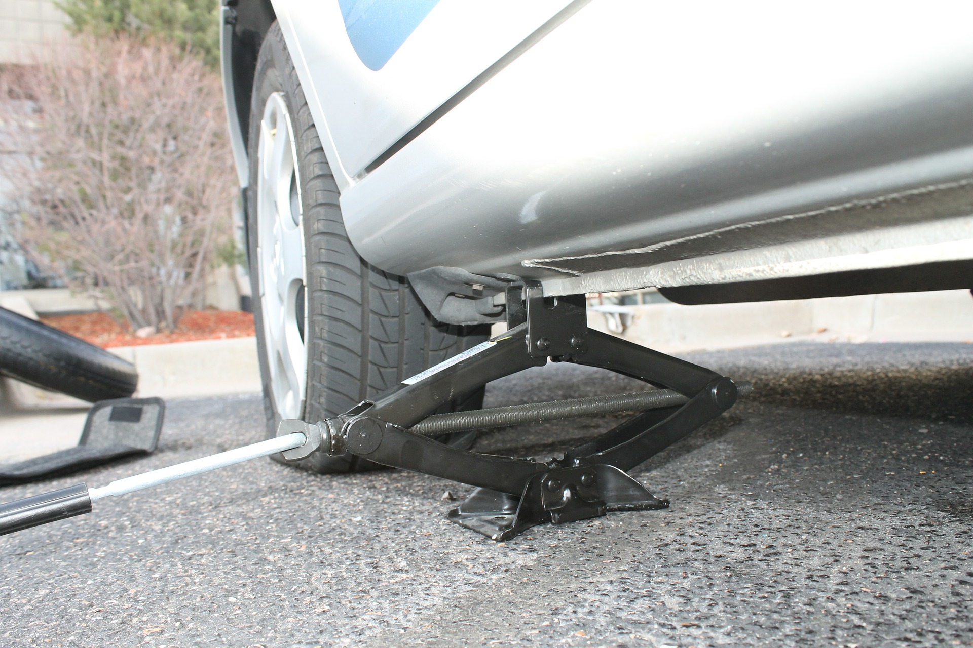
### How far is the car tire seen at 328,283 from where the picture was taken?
It's 120.9 centimeters away.

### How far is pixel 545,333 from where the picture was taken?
It's 111.7 centimeters away.

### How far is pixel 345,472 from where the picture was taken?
It's 136.0 centimeters away.

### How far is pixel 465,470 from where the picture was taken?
It's 106.4 centimeters away.

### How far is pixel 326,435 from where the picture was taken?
It's 100.4 centimeters away.

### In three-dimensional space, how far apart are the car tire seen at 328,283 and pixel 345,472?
I get 30.2 centimeters.

